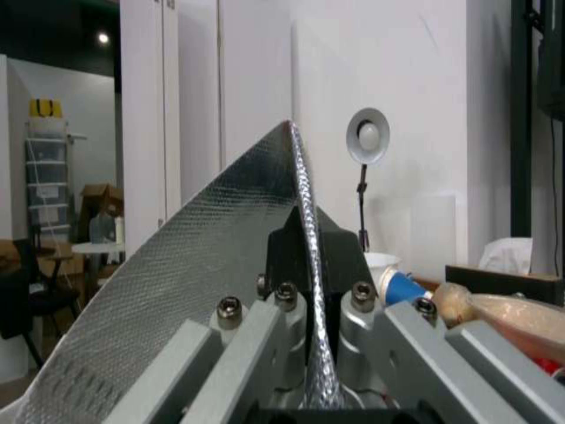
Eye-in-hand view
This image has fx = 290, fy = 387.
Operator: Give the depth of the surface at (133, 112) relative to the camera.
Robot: 125 cm
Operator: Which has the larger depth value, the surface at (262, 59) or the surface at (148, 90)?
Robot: the surface at (262, 59)
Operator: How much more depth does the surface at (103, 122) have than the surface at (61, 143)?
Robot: 168 cm
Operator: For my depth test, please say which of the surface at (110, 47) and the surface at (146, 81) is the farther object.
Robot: the surface at (110, 47)
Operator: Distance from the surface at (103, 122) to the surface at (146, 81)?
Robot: 442 cm
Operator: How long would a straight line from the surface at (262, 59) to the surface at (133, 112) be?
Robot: 66 cm
